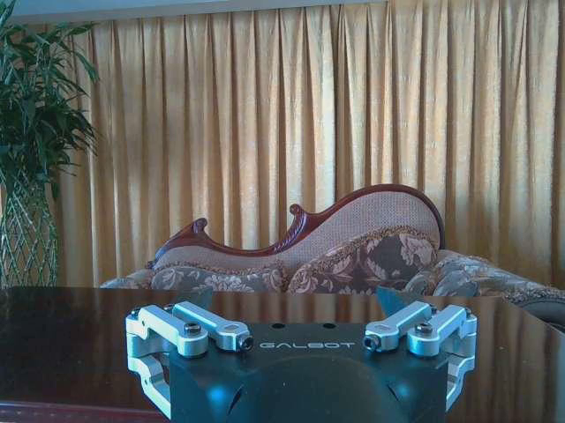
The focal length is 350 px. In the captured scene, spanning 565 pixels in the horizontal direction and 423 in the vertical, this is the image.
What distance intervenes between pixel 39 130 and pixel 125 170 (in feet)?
2.51

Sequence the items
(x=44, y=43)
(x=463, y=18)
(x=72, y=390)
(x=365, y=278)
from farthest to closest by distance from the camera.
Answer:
(x=463, y=18), (x=44, y=43), (x=365, y=278), (x=72, y=390)

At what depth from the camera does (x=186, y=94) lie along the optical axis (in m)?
2.55

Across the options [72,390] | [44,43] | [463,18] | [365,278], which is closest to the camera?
[72,390]

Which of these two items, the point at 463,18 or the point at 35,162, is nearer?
the point at 35,162

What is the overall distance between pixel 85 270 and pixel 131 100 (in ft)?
4.47

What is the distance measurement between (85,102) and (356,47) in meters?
2.06

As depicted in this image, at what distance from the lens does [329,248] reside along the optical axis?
1.86 meters

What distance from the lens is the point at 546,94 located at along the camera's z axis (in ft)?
7.50

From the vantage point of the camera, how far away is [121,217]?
8.671 ft

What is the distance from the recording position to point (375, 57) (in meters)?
2.41

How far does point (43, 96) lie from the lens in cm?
198.3

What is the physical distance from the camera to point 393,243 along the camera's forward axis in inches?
64.77

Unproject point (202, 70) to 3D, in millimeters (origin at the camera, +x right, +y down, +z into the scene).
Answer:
(-561, -1051, 2522)

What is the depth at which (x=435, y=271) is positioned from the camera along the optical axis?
152.4cm

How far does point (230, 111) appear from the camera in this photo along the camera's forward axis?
2515mm

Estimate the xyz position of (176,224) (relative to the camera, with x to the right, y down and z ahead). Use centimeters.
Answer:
(-78.0, 7.9, 261.5)

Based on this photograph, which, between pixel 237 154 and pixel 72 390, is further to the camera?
pixel 237 154

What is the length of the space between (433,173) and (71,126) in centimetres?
238.9

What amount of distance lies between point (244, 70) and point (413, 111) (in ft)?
4.06

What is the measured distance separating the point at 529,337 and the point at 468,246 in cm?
208.4

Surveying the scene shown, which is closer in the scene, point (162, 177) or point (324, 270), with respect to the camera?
point (324, 270)

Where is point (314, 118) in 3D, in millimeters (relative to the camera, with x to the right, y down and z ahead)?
(253, -679, 2452)
